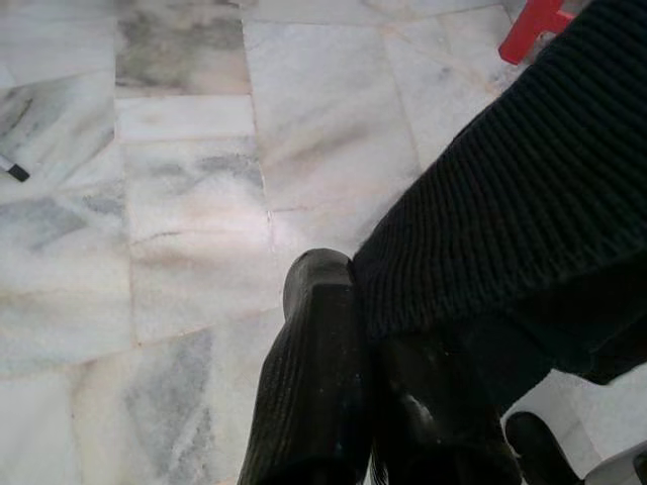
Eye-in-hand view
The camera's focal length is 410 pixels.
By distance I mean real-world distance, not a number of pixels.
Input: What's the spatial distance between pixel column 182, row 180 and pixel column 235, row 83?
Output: 10.2 in
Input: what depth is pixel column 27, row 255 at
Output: 30.3 in
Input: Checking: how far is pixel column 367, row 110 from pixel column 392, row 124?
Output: 2.5 in
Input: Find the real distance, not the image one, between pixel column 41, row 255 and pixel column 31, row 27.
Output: 24.0 in
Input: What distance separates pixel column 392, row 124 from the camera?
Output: 33.9 in
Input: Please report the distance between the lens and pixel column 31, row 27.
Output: 38.7 in
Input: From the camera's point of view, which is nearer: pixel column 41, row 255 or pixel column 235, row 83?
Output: pixel column 41, row 255
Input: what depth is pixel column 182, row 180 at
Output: 32.3 in
